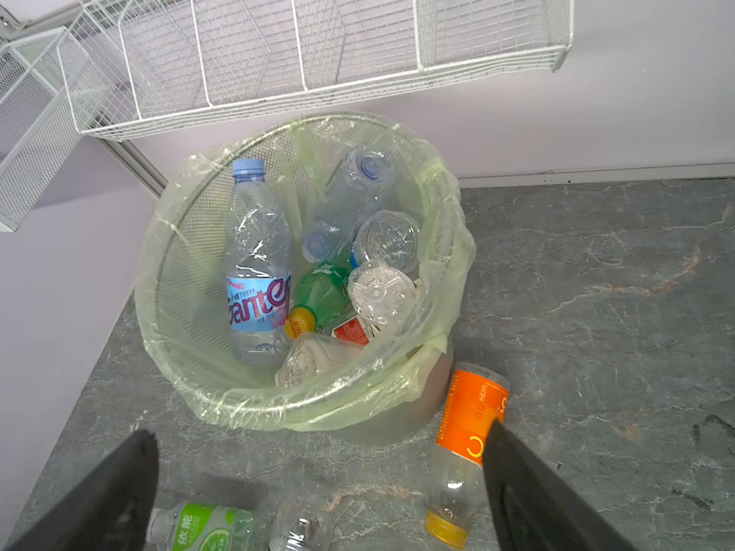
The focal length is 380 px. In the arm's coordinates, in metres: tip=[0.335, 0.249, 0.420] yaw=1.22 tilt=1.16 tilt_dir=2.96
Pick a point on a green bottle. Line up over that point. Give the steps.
Green bottle: pixel (320, 288)
Going straight down, the gripper lands at: (460, 525)
Gap right in the image ≈ -0.095 m
Gap up in the image ≈ 0.201 m
Image right, in the arm's axes = (cos(yaw), sin(yaw)) = (cos(1.22), sin(1.22)) = (0.344, 0.939)
Image up, in the arm's axes = (-sin(yaw), cos(yaw)) = (-0.939, 0.344)
Move = gap right · image right + gap up · image up = -0.095 · (0.344, 0.939) + 0.201 · (-0.939, 0.344) = (-0.221, -0.020) m
Goal = tip + move = (0.335, 0.249) + (-0.221, -0.020) = (0.114, 0.229) m
Length of the move = √((-0.221)² + (-0.020)²) = 0.222 m
Lined up before moving (within 0.02 m)? 0.222 ≥ 0.02, so no
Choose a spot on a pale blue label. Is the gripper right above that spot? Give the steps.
Pale blue label: pixel (258, 303)
Going straight down, the gripper lands at: (460, 525)
Gap right in the image ≈ -0.131 m
Gap up in the image ≈ 0.157 m
Image right, in the arm's axes = (cos(yaw), sin(yaw)) = (cos(1.22), sin(1.22)) = (0.344, 0.939)
Image up, in the arm's axes = (-sin(yaw), cos(yaw)) = (-0.939, 0.344)
Move = gap right · image right + gap up · image up = -0.131 · (0.344, 0.939) + 0.157 · (-0.939, 0.344) = (-0.192, -0.069) m
Goal = tip + move = (0.335, 0.249) + (-0.192, -0.069) = (0.143, 0.180) m
Length of the move = √((-0.192)² + (-0.069)²) = 0.204 m
Lined up (within 0.02 m)? 0.204 ≥ 0.02, so no
